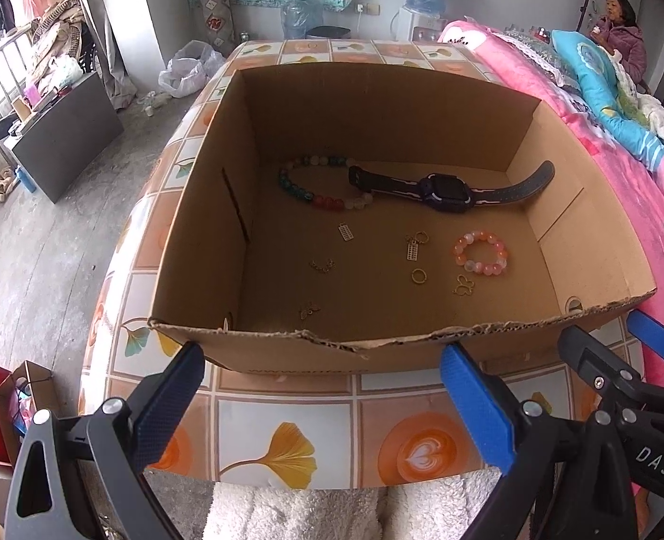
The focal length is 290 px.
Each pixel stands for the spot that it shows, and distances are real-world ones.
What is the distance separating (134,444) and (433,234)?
0.788ft

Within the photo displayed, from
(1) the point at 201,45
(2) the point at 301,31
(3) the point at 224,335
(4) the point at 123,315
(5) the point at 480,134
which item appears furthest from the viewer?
(2) the point at 301,31

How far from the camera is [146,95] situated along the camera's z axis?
1.220 meters

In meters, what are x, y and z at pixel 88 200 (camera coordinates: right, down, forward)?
(-0.999, -0.285, 0.868)

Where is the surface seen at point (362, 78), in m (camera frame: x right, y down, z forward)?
(0.025, -0.147, 0.190)

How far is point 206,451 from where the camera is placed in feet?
0.527

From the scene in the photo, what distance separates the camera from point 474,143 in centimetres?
24.5

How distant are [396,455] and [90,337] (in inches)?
11.15

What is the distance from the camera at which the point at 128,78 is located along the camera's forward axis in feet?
3.671

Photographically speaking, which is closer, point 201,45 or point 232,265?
point 232,265

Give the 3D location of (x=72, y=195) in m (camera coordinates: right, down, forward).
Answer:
(-1.159, -0.336, 0.891)

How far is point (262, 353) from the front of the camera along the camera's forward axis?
119 millimetres

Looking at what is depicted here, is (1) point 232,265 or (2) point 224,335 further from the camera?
(1) point 232,265

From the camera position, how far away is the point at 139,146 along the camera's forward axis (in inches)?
40.07

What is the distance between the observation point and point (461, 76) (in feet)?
0.608

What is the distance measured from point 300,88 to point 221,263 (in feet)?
0.478

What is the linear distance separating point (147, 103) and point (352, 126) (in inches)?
62.26

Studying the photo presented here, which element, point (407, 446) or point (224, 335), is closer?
point (224, 335)

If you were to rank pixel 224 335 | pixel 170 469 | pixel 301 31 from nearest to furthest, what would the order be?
pixel 224 335
pixel 170 469
pixel 301 31

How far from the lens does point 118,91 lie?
1.135 meters

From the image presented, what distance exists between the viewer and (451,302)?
0.683 feet

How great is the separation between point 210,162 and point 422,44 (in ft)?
2.073

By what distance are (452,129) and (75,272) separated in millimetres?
1115
